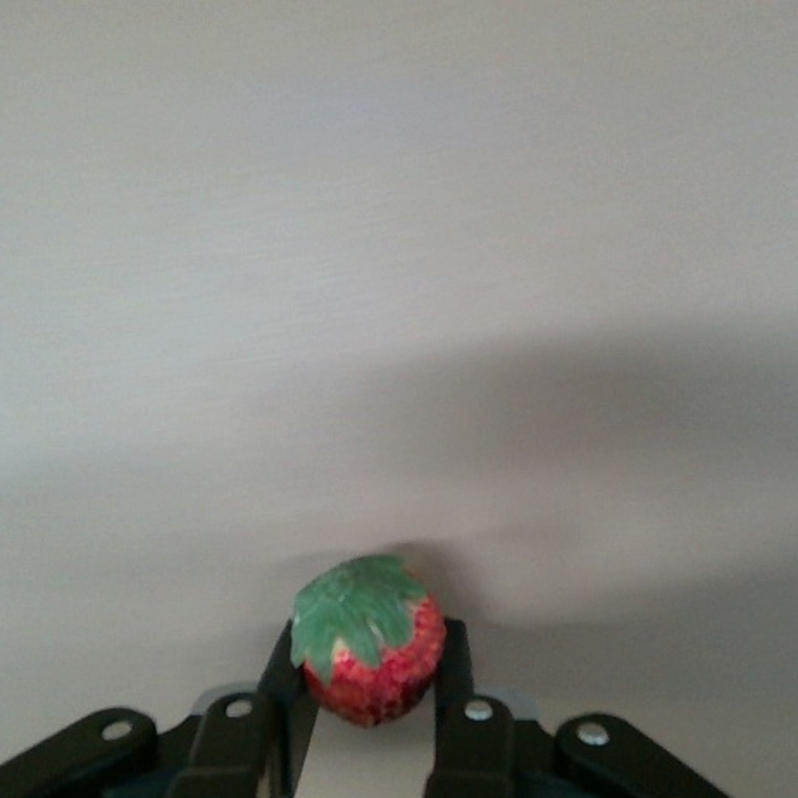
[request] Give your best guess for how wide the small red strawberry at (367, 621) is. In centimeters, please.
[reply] Roughly 2.9 cm
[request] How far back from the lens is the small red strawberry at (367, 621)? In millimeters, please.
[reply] Roughly 129 mm
